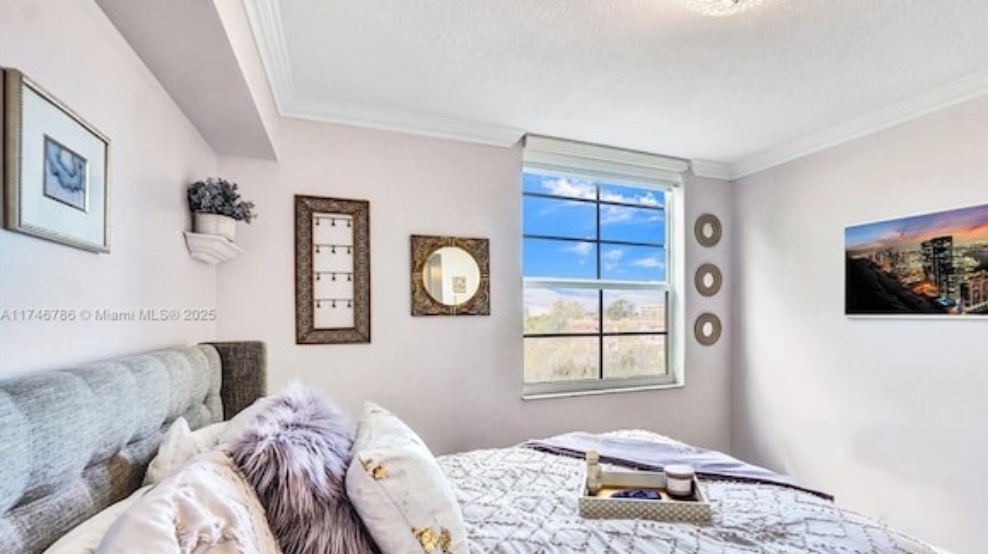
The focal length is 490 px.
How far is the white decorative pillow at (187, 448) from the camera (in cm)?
121.6
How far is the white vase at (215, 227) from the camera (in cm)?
203.1
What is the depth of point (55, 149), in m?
1.02
